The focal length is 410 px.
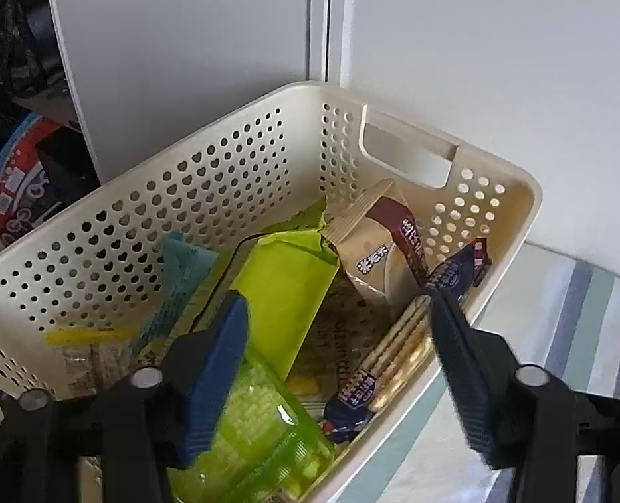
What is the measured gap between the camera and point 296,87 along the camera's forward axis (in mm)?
274

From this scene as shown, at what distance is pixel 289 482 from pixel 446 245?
0.637ft

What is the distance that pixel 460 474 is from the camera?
198mm

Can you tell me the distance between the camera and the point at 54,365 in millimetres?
222

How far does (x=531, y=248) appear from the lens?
297 mm

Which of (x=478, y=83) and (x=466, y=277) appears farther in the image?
(x=478, y=83)

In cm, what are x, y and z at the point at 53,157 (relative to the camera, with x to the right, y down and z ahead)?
(-53.2, -17.2, 70.7)

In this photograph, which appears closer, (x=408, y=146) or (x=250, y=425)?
(x=250, y=425)

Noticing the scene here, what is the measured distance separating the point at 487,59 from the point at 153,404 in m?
0.260

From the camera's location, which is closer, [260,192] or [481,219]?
[481,219]

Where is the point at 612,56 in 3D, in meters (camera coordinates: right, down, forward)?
(0.183, -0.112, 0.176)

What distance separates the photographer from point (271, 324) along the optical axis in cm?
17.0

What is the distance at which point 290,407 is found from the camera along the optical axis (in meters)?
0.139

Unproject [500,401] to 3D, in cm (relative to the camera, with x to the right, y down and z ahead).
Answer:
(3.8, 3.2, 7.3)

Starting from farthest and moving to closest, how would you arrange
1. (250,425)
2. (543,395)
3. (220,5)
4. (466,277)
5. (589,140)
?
1. (220,5)
2. (589,140)
3. (466,277)
4. (250,425)
5. (543,395)

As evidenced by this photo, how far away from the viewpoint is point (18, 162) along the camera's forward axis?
0.755m

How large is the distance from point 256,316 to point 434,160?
15.8cm

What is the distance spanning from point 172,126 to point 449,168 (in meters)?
0.328

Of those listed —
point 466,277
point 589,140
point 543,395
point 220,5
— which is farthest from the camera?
point 220,5

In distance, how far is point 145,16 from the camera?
0.343 meters

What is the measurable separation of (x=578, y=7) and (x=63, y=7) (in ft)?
1.885

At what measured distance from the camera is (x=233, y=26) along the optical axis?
1.001 ft

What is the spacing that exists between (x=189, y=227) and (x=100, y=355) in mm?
109
